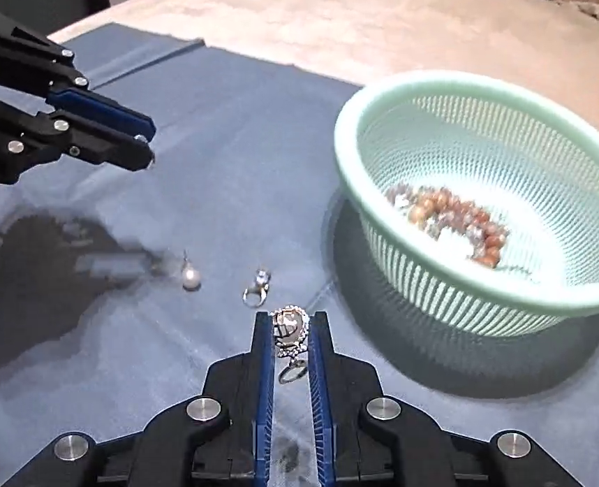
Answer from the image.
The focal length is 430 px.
Q1. Distance of the point @ (190, 279) from the lens? Tell me briefly.
A1. The depth is 10.0 inches.

Q2. Could you estimate how far the spot at pixel (5, 248) is from the camera? Tell me briefly.
A2. Approximately 10.4 inches.

Q3. Pick the farther one: the spot at pixel (507, 359) or the spot at pixel (236, 189). Tell me briefly.
A3. I'd go with the spot at pixel (236, 189).

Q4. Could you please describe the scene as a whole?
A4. A dark blue-grey cloth covers most of a light-coloured surface, and a few small pieces of jewellery lie on it. A pale green perforated basket on the right holds beaded items in reddish and orange tones. One black and blue gripper reaches in from the bottom of the view, while another robotic arm is visible at the upper left.

Q5. How far away does the point @ (289, 328) sit from the point where this was shot? Tell me briefly.
A5. It's 5.1 inches away.

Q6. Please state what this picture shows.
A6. The picture shows a robotic gripper at a ring on a dark blue-grey cloth, with other small pieces of jewellery and a pale green basket nearby.

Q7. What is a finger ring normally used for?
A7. It is normally worn on a finger as an ornament.

